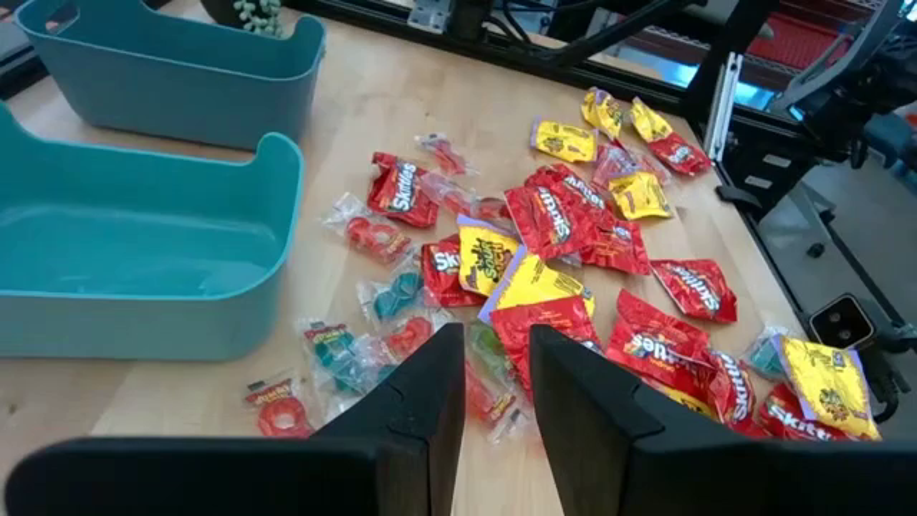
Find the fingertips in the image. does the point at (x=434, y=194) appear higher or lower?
higher
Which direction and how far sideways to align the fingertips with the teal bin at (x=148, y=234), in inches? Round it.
9 left
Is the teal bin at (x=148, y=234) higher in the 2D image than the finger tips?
yes
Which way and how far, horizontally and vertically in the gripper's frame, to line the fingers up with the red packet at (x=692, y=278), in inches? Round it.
8 right, 4 down
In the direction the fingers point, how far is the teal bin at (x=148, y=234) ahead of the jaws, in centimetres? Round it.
21
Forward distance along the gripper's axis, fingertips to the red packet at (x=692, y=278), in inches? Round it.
12
